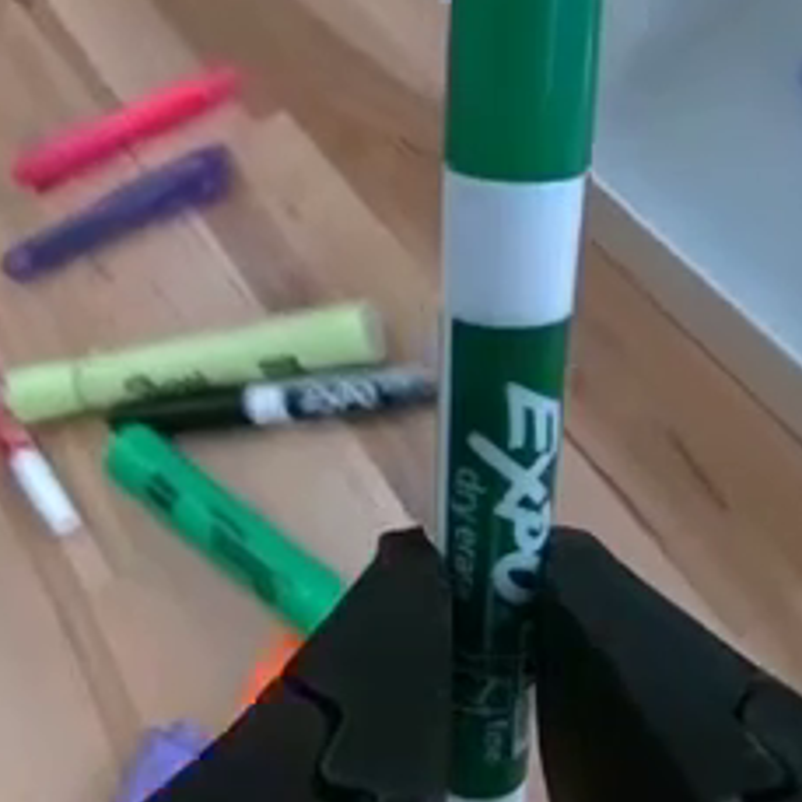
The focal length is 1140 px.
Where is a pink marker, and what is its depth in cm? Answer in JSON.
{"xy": [183, 99], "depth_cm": 39.8}
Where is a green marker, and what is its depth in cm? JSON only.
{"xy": [222, 527], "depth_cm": 29.7}
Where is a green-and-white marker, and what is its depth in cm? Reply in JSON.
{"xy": [520, 103], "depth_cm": 8.4}
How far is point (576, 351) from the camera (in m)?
0.302
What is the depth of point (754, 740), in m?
0.066
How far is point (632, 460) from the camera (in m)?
0.282
